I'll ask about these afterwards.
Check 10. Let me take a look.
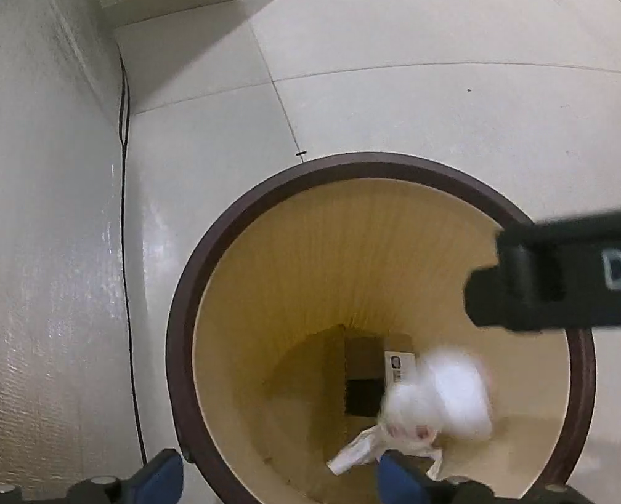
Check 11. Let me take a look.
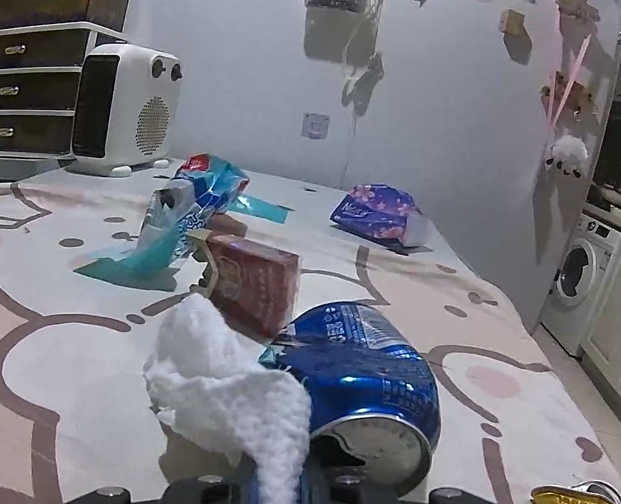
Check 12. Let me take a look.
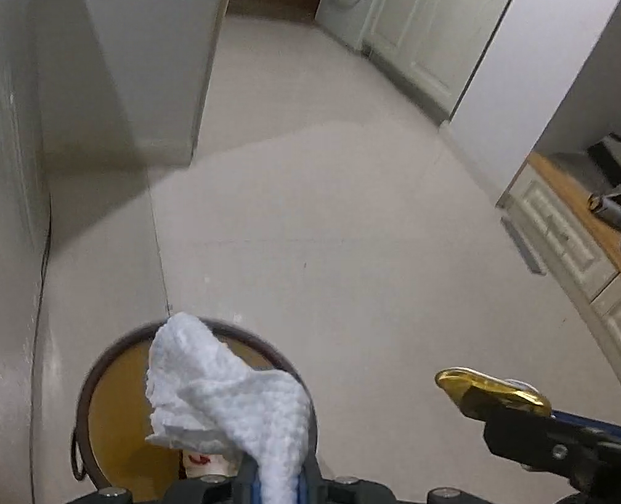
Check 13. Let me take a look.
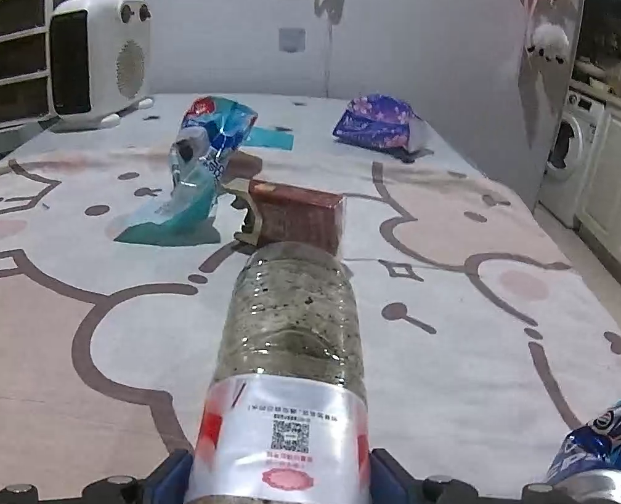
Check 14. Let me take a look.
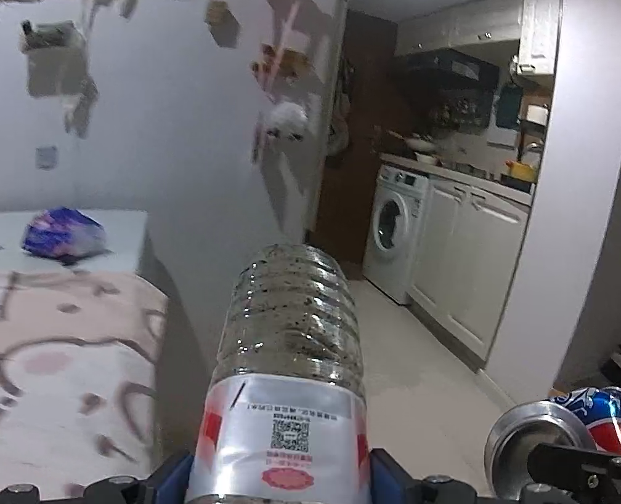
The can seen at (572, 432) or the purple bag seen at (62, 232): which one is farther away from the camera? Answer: The more distant is the purple bag.
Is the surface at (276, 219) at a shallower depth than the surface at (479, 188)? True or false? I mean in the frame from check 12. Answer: True
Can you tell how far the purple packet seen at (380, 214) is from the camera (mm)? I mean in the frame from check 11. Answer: Close to 636 millimeters.
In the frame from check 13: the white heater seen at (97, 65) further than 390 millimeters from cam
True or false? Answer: True
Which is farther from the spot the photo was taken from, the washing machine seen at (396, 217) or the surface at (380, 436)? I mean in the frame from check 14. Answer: That's the washing machine seen at (396, 217).
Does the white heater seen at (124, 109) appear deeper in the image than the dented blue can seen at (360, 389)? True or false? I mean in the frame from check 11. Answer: True
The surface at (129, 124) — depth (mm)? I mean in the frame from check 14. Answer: 1028 millimeters.
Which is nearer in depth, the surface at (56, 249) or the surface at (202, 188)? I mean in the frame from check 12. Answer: The closer one is the surface at (56, 249).
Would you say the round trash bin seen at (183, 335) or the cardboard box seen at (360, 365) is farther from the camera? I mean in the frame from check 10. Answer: It would be the cardboard box.
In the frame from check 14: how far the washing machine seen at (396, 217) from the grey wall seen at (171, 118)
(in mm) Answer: 2098 millimeters or so.
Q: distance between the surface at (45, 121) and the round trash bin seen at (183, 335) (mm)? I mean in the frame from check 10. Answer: 283 millimeters or so.
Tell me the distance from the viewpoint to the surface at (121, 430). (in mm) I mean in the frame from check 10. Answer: 388 millimeters or so.
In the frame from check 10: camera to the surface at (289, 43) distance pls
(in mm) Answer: 765 millimeters or so.
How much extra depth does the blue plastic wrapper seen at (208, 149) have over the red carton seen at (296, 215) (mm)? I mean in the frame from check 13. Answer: It's 115 millimeters farther away.
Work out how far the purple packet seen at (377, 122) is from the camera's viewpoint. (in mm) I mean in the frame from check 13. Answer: About 638 millimeters from the camera.
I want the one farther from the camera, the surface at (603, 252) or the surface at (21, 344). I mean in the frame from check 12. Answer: The surface at (603, 252) lies farther out.
